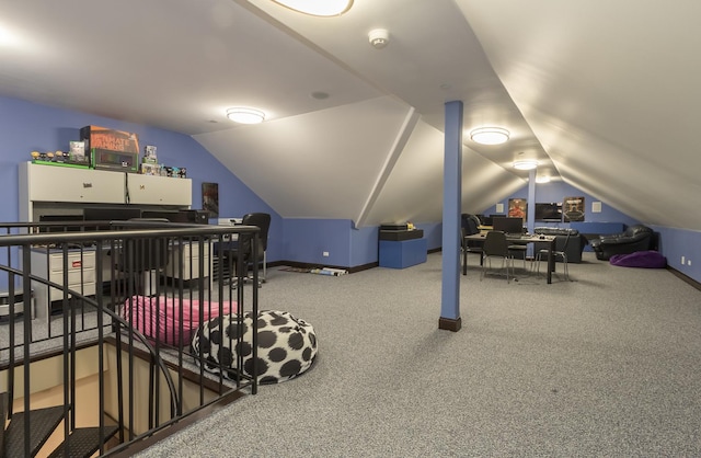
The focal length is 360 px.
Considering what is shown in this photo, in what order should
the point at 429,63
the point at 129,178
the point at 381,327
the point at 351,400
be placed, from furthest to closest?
the point at 129,178
the point at 381,327
the point at 429,63
the point at 351,400

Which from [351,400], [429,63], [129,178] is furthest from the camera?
[129,178]

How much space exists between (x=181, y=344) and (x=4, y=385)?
180 cm

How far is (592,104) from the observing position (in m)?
2.99

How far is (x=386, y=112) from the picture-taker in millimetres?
4625

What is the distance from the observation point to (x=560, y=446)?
1837mm

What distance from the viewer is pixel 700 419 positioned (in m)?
2.08

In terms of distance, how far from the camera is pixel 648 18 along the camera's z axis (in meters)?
1.59

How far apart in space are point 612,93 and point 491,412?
2354 mm

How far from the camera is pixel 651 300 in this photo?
4840 mm

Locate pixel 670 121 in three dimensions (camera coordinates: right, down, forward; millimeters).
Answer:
(2197, -740, 2449)

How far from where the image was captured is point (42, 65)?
3.38m

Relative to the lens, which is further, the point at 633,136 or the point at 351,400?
the point at 633,136

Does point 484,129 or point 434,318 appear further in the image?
point 484,129

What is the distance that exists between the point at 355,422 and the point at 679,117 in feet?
9.19

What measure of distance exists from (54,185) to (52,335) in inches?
75.0

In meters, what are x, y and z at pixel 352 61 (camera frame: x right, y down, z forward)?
(0.01, -1.37, 2.92)

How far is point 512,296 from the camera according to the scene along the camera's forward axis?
5.09m

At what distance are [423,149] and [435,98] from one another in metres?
2.06

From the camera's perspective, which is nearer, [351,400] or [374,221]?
[351,400]

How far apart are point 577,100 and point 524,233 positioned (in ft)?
16.3

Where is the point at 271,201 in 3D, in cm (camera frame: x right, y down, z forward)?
(-164, -58, 737)

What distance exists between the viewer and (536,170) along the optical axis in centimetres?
932
